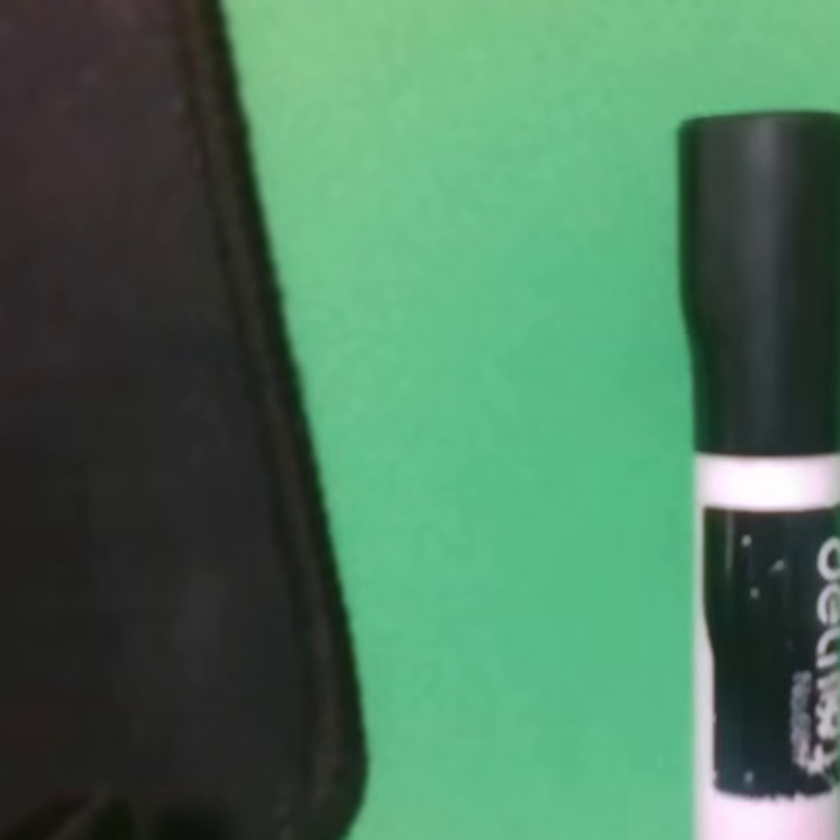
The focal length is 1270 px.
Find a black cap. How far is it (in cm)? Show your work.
Location: (765, 178)
Endpoints: (765, 113), (765, 454)
Apparent span = 454 - 113 = 341 px
Actual span ≈ 3.2 cm
Depth = focal length · actual span / apparent span = 1270 · 3.2 / 341 = 11.9 cm
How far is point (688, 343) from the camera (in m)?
0.135
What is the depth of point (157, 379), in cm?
13.1
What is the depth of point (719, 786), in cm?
12.7
